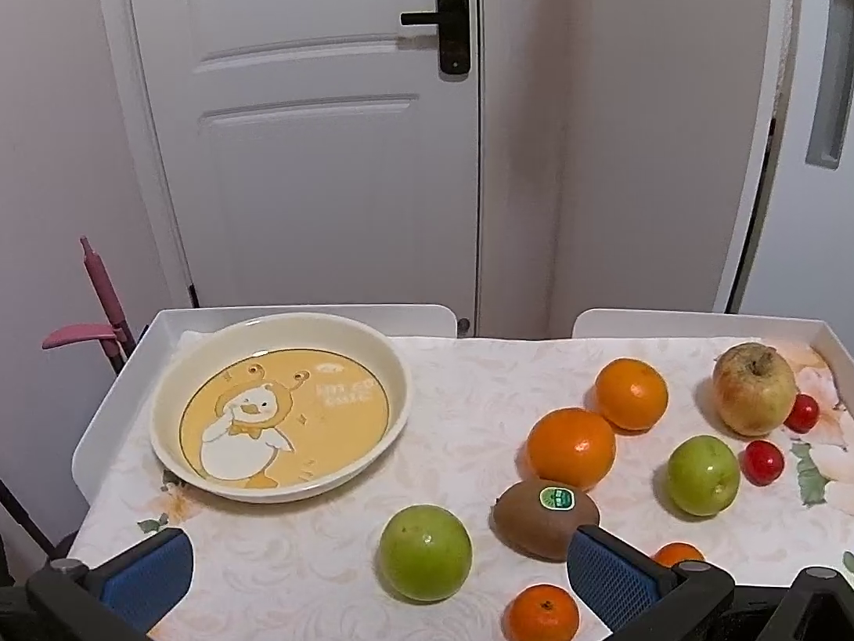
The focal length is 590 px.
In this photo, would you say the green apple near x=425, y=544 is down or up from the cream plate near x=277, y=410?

Down.

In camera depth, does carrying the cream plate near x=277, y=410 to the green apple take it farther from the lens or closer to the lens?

Closer.

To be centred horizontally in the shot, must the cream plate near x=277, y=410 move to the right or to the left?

Right.

